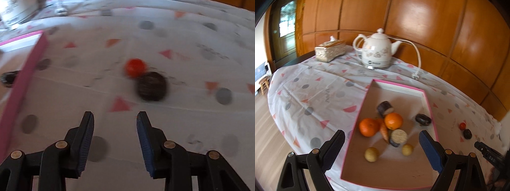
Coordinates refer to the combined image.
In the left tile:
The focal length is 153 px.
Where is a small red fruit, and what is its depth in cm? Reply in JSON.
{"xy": [135, 67], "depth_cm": 21.0}
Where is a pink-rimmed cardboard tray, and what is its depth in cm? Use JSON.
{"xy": [24, 80], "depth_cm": 21.9}
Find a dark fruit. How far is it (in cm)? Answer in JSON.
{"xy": [152, 86], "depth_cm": 18.4}
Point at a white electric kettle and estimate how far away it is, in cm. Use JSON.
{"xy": [15, 3], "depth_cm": 37.9}
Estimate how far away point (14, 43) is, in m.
0.312
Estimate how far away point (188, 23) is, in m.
0.276
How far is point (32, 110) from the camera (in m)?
0.198
